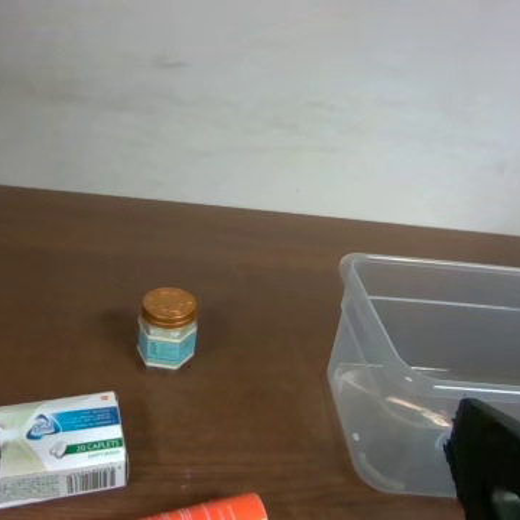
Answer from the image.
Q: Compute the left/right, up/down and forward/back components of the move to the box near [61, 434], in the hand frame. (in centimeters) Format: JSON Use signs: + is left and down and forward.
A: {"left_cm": 9.3, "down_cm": 12.9, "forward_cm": 12.1}
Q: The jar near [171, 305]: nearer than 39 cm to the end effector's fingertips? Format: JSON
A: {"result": true}
